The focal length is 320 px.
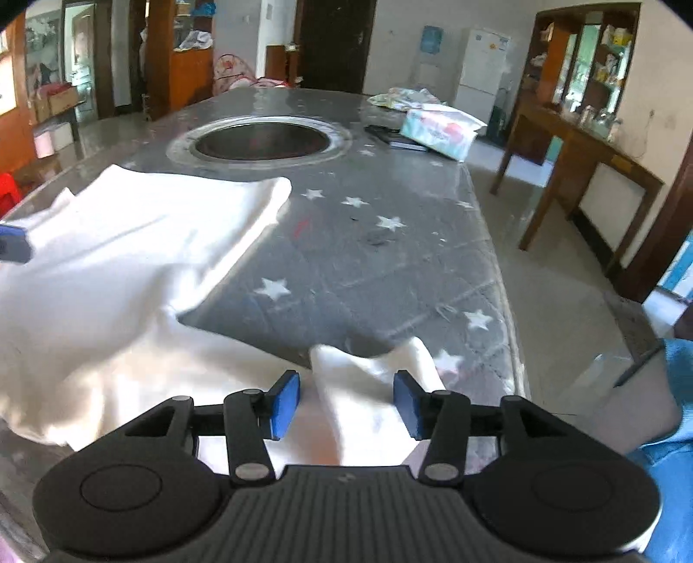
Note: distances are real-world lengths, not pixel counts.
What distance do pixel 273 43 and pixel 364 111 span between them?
3576 mm

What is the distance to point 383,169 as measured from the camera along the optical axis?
16.50 inches

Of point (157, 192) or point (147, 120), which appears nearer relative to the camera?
point (157, 192)

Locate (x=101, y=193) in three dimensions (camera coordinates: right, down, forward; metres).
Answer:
(-0.307, -0.133, 0.300)

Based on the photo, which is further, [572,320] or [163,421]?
[572,320]

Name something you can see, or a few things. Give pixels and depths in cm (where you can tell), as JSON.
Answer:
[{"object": "garment", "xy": [130, 243], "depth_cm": 24.1}, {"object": "wooden side table", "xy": [576, 147], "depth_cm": 114.1}, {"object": "blue sleeve", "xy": [676, 433]}, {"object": "tissue pack", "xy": [438, 130], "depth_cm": 46.9}, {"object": "round dark inset", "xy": [262, 141], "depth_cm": 46.8}]

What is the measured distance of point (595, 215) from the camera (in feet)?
5.809

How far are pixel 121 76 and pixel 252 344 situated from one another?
497.9 centimetres

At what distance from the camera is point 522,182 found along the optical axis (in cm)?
249.1

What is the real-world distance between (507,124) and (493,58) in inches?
37.60

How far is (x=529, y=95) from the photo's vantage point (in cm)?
289.5

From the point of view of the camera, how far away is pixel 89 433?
12.4 centimetres

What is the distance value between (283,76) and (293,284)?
4092 mm

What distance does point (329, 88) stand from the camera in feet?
12.181

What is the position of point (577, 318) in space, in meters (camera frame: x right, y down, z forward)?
(1.145, 0.092, 1.293)

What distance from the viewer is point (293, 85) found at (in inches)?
132.77

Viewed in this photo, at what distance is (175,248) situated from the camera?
9.53 inches
